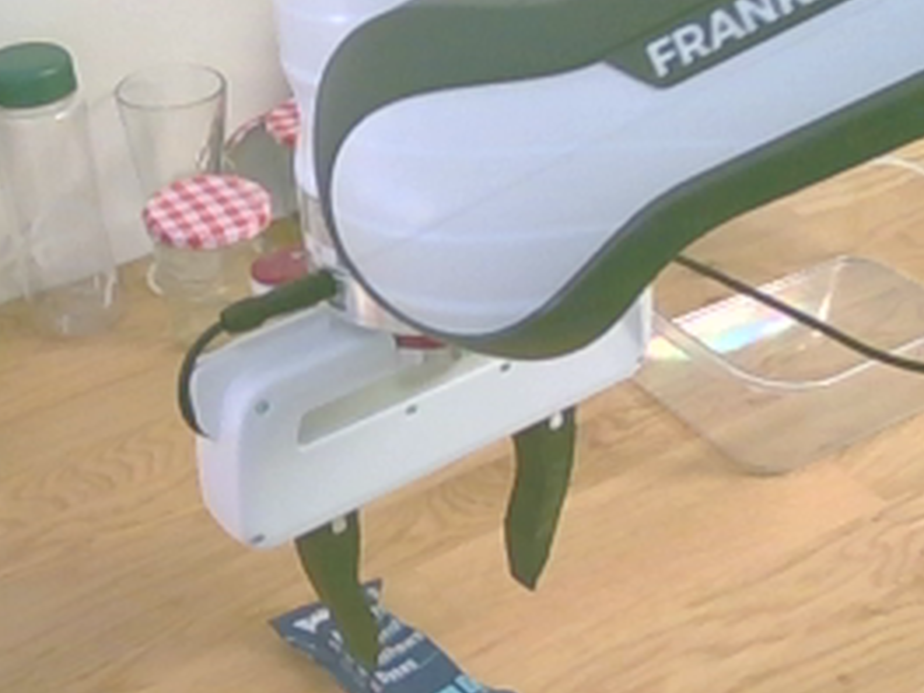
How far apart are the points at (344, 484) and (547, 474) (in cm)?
11.4
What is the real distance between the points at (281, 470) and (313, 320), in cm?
5.6
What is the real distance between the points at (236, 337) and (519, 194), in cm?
17.8
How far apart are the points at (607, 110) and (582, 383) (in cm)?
27.1
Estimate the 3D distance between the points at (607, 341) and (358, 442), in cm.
12.2
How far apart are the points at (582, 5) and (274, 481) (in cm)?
24.2
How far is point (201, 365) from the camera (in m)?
0.486
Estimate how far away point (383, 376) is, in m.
0.516
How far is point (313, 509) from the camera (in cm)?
52.3
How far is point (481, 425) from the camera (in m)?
0.551
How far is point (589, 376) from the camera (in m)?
0.573
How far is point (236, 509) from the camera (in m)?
0.506
